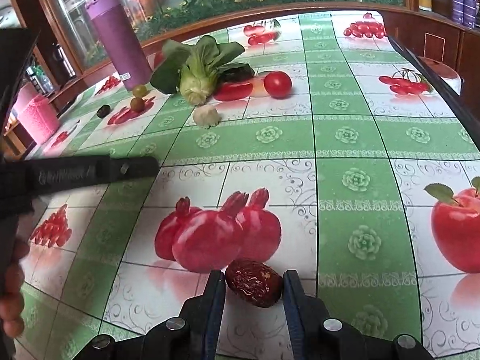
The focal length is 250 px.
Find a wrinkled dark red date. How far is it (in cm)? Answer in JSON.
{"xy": [253, 283], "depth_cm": 11.9}
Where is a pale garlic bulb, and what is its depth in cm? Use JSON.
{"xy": [206, 116], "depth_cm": 24.0}
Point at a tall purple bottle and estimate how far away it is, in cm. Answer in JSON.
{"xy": [123, 44], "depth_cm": 32.6}
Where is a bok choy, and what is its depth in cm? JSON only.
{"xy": [196, 72], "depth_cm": 26.0}
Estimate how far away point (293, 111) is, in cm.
22.3
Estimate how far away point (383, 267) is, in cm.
12.1
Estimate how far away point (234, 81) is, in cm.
29.6
